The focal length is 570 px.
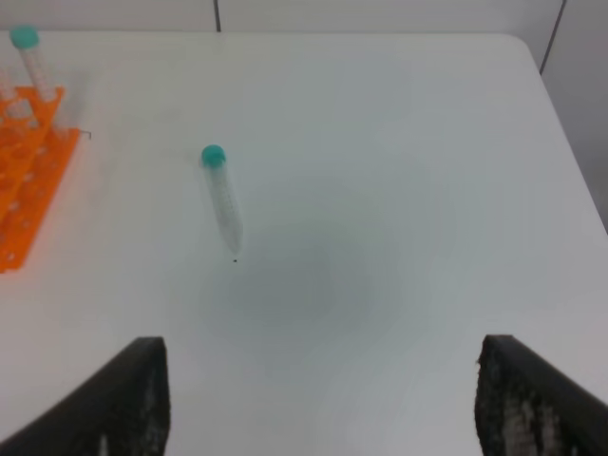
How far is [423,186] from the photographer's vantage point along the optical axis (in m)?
0.502

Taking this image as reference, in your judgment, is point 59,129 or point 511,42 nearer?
point 59,129

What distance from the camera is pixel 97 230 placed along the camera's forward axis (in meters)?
0.469

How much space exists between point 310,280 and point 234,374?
0.093m

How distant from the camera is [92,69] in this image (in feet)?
2.053

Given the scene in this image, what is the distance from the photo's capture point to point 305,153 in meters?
0.533

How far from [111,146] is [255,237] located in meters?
0.181

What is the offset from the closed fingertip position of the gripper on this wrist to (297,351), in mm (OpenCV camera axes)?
(-7, 51, 271)

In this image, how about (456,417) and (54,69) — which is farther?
(54,69)

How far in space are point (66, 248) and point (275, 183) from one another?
0.585 ft

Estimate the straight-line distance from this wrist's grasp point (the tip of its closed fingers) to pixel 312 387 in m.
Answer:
0.264

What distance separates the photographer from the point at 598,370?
384 millimetres

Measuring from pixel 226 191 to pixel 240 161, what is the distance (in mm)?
40

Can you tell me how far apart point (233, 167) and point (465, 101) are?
0.823 feet

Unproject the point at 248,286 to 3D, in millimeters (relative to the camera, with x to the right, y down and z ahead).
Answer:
(-39, 40, 428)

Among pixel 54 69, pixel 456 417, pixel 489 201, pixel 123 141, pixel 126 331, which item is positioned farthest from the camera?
pixel 54 69

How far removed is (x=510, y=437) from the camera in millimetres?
104

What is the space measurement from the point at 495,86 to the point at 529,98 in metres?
0.036

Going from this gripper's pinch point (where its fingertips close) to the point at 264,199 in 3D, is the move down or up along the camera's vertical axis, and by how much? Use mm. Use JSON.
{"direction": "up", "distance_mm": 59}

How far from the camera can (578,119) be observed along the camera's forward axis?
2.553 ft

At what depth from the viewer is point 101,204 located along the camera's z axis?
489 mm

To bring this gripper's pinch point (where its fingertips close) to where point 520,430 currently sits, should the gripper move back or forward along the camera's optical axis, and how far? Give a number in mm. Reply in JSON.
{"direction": "back", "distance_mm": 20}

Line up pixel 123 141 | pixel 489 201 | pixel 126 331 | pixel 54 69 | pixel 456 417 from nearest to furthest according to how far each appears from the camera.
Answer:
pixel 456 417
pixel 126 331
pixel 489 201
pixel 123 141
pixel 54 69

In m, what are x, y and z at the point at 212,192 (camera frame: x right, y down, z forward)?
(-0.077, -0.035, 0.498)

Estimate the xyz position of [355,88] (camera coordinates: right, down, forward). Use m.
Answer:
(0.058, -0.151, 0.604)

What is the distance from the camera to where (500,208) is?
1.589ft

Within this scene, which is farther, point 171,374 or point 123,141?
point 123,141
